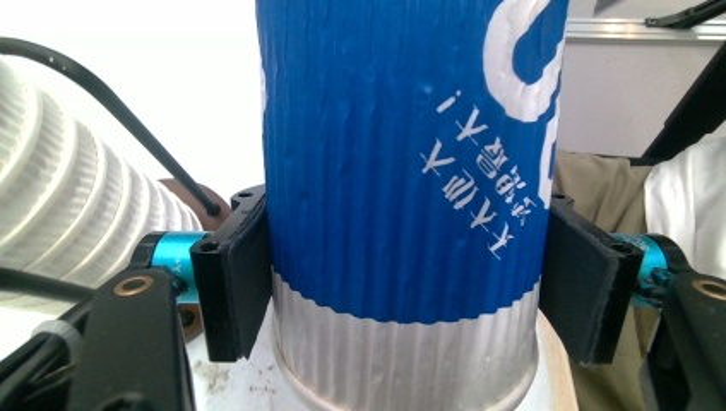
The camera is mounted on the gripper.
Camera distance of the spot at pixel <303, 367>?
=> 3.3 in.
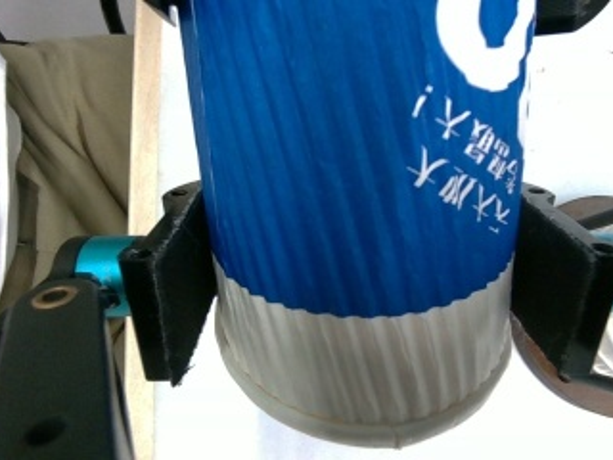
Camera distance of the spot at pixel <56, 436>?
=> 1.8 in.
